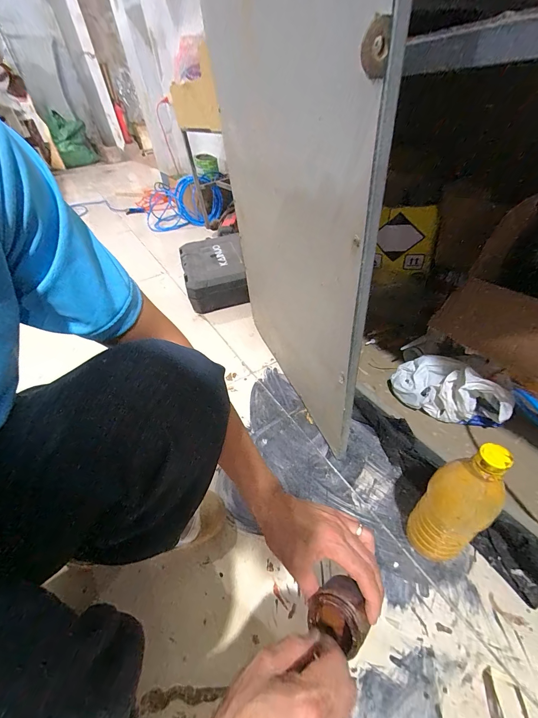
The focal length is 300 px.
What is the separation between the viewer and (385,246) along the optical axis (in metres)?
0.813

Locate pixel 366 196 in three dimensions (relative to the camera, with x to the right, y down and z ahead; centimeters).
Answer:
(9.0, -14.8, 27.9)

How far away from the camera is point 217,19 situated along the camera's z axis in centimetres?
51.3

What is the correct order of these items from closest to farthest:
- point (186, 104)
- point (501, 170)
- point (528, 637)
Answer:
point (528, 637) < point (501, 170) < point (186, 104)

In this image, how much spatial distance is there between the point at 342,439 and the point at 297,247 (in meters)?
0.343

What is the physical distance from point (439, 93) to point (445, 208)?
368mm

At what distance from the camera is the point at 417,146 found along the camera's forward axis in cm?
48.3

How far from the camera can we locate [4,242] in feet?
0.712

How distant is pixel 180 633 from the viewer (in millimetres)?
421

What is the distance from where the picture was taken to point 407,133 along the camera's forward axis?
0.473 metres

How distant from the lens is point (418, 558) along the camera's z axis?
1.513 ft

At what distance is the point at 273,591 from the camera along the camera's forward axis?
17.53 inches

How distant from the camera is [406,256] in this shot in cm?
81.1

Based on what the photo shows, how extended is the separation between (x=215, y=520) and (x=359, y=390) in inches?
15.29

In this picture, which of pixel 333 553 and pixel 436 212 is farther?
pixel 436 212

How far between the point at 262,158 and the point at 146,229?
5.328ft

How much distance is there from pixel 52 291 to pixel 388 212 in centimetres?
71.3

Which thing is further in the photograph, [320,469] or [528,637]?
[320,469]

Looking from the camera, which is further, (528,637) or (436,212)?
(436,212)

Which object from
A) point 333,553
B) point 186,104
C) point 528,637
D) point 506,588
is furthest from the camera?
point 186,104

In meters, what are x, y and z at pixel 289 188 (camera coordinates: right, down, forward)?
(0.028, -0.238, 0.426)

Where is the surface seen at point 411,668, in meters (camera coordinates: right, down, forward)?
(0.183, 0.398, 0.373)

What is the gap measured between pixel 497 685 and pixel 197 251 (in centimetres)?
131.3
